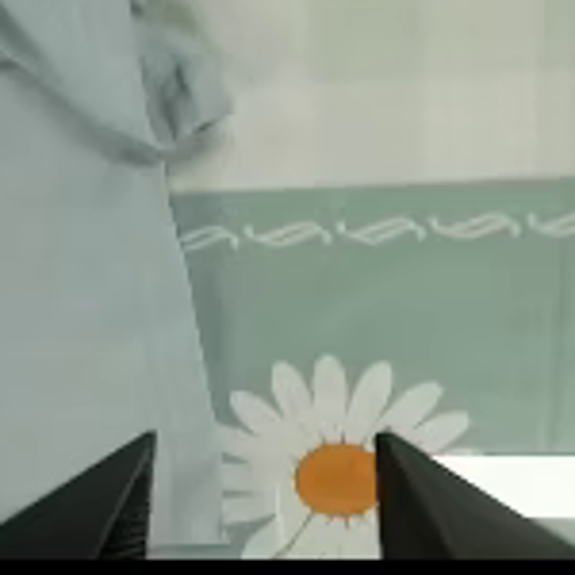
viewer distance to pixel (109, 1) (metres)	0.31
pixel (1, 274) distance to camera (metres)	0.35
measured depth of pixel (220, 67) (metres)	0.32
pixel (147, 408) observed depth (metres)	0.37
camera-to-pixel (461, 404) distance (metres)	0.36
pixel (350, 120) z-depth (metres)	0.32
